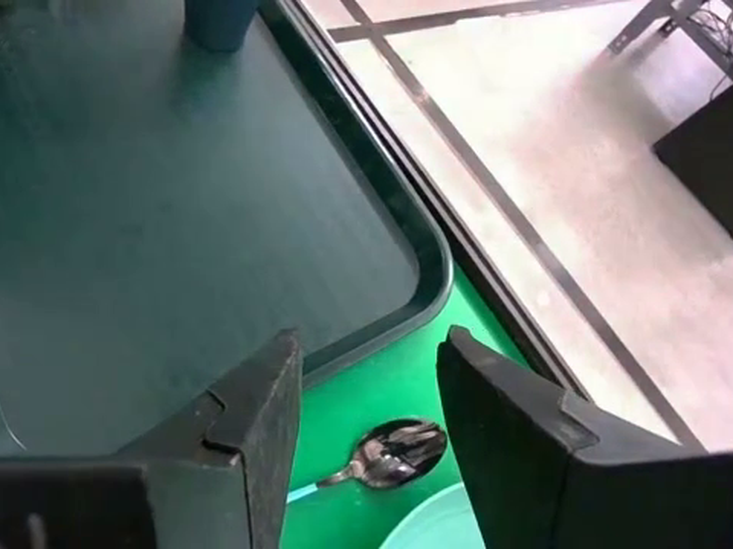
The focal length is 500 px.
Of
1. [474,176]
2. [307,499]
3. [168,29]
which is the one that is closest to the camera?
[307,499]

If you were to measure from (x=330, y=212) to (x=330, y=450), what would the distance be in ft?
0.62

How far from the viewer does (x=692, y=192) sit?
7.573 ft

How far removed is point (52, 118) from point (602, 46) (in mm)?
2975

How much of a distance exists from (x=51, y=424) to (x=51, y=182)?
17.0cm

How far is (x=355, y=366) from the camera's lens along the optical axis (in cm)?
36.2

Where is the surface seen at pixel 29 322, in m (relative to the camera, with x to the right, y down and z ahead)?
(-0.208, 0.030, 0.290)

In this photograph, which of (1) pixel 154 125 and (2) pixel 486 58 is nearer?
(1) pixel 154 125

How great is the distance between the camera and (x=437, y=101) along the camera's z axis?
196.4cm

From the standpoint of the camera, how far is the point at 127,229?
34.1 cm

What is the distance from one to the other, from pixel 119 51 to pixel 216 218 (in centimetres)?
18.2

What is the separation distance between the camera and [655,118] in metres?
2.53

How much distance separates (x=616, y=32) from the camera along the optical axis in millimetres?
2819

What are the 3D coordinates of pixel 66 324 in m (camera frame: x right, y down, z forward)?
(-0.189, 0.031, 0.298)

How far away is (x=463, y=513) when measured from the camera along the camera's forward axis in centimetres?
32.7

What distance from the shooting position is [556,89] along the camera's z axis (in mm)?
2333

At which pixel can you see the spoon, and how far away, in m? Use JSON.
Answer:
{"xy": [387, 455], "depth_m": 0.332}

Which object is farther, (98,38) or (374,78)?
(374,78)
